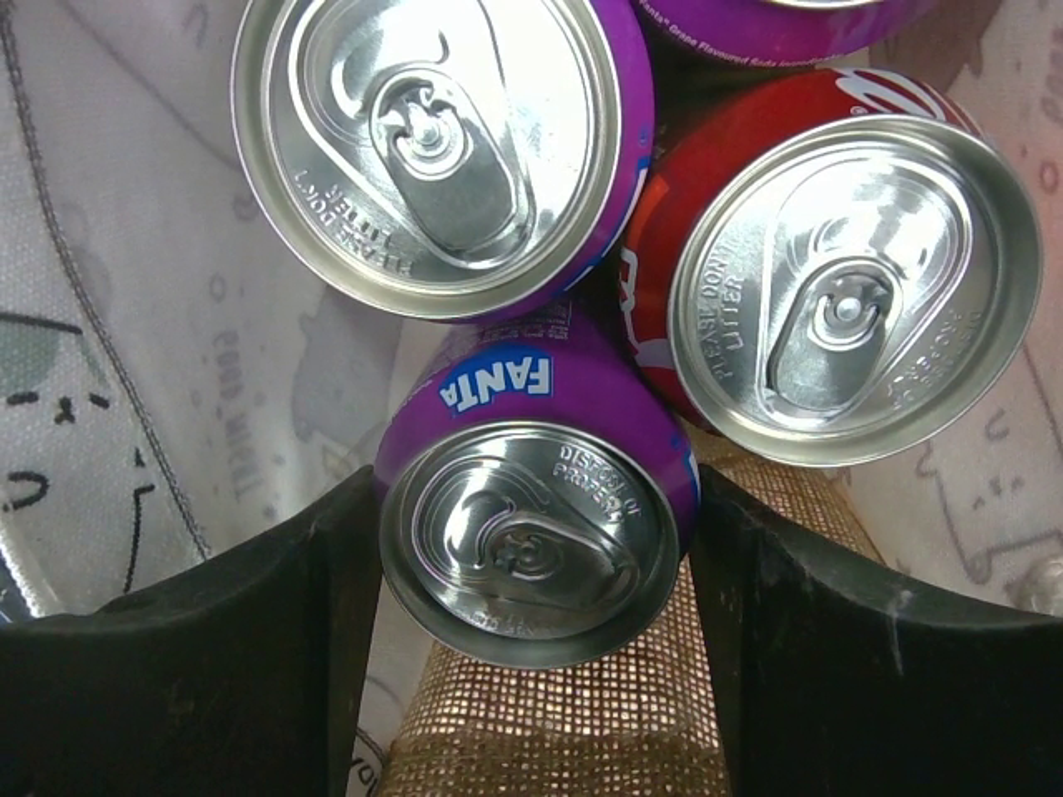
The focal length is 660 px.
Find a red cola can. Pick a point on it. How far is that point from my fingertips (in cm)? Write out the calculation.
Where the fingertips would meet: at (537, 476), depth ≈ 15.0 cm
Red cola can: at (824, 236), depth ≈ 9.3 cm
Ahead = object depth - fingertip depth = 9.3 - 15.0 = -5.7 cm
Right of the fingertips ≈ 4.2 cm
Down from the fingertips ≈ -4.0 cm
Total distance = √(ahead² + right² + down²) = √((-5.7)² + 4.2² + (-4.0)²) = 8.1 cm
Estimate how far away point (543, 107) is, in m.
0.088
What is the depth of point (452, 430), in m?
0.105
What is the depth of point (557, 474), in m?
0.105
